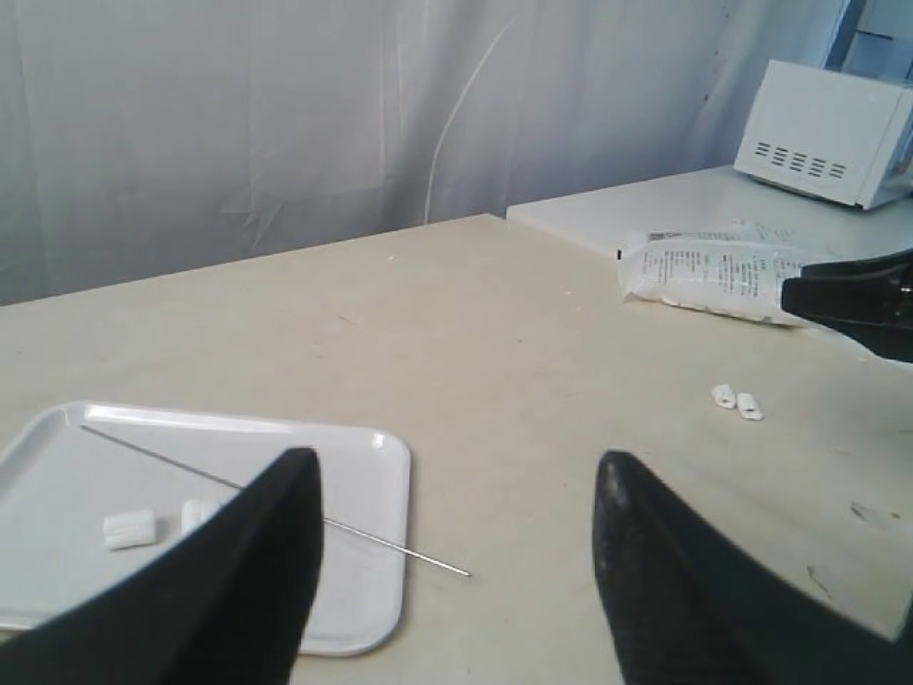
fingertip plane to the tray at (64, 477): 283 mm
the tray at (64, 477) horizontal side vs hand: Left
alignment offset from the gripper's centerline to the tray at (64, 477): Left: 249 mm; down: 185 mm
